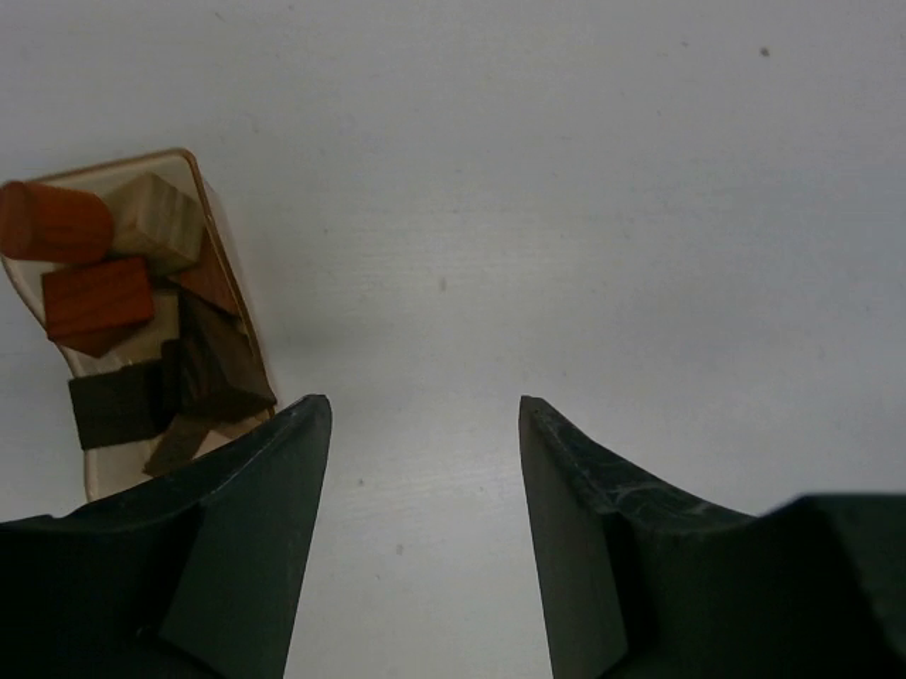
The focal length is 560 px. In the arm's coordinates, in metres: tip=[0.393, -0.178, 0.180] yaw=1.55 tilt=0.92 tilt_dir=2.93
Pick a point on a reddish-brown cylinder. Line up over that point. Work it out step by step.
Reddish-brown cylinder: at (48, 222)
Going straight down, the gripper lands at: (366, 377)
Error right in the image ≈ -0.123 m
Error up in the image ≈ 0.061 m
Image right, in the arm's axes = (cos(yaw), sin(yaw)) = (cos(1.55), sin(1.55)) = (0.021, 1.000)
Image up, in the arm's axes = (-sin(yaw), cos(yaw)) = (-1.000, 0.021)
Move = error right · image right + error up · image up = -0.123 · (0.021, 1.000) + 0.061 · (-1.000, 0.021) = (-0.064, -0.122) m
Goal = tip + move = (0.393, -0.178) + (-0.064, -0.122) = (0.329, -0.300) m
Distance to move = √((-0.064)² + (-0.122)²) = 0.138 m
Lined up before moving (within 0.02 m)? 0.138 ≥ 0.02, so no
